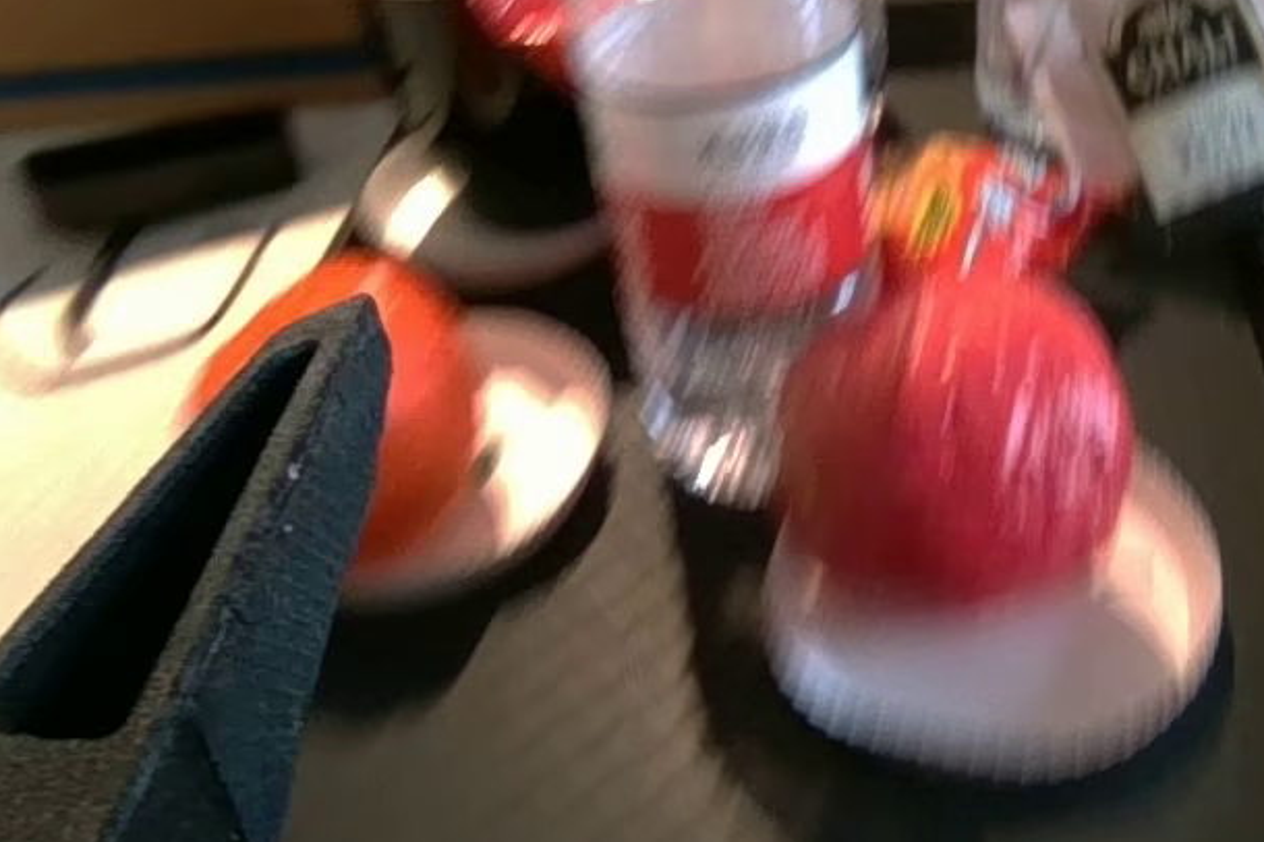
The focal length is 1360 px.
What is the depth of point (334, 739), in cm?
33.1
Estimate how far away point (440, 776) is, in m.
0.321
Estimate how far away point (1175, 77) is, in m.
0.450
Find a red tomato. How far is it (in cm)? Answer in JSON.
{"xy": [954, 390], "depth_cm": 28.3}
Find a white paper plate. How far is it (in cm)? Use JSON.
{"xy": [1018, 691], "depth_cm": 32.0}
